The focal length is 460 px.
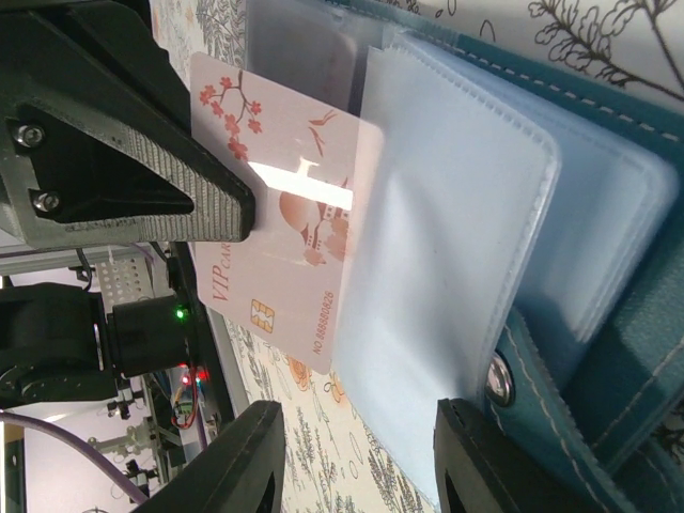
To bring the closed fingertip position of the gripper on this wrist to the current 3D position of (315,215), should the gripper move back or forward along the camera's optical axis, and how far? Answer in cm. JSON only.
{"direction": "forward", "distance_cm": 2.1}

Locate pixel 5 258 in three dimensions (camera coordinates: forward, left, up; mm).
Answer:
(657, 474, -2)

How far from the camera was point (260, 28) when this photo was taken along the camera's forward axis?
13.4 centimetres

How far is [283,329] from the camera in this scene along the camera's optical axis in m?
0.14

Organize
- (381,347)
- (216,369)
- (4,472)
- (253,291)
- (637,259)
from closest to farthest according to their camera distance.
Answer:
(637,259), (381,347), (253,291), (216,369), (4,472)

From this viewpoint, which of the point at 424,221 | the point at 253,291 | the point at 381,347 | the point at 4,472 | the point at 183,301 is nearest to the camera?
the point at 424,221

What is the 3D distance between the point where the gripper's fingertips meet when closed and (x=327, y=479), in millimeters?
115

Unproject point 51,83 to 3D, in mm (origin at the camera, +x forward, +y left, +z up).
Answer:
(114, 71, 42)

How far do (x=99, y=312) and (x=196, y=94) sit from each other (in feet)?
1.05

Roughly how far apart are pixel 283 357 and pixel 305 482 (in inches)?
2.42

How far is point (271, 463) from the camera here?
0.277 ft

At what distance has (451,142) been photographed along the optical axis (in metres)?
0.08

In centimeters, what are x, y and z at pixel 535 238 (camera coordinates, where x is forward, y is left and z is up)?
(6.7, -2.9, 0.3)

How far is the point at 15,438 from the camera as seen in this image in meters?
3.39

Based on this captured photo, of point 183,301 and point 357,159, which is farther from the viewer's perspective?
point 183,301

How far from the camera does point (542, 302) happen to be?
0.07 metres

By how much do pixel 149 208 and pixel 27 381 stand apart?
0.26 m

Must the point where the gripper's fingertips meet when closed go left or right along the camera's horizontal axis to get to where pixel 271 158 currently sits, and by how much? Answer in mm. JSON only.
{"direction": "left", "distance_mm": 22}

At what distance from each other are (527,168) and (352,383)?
85 millimetres

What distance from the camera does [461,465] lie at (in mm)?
75

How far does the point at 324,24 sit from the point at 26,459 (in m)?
4.29

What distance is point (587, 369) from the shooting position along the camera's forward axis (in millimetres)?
68

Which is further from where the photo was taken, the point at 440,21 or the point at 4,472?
the point at 4,472

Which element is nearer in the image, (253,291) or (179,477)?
(179,477)

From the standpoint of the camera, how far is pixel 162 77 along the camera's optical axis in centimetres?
13.0

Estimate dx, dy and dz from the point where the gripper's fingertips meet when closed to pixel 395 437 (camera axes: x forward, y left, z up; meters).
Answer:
(0.021, -0.009, -0.012)

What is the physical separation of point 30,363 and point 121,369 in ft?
0.21
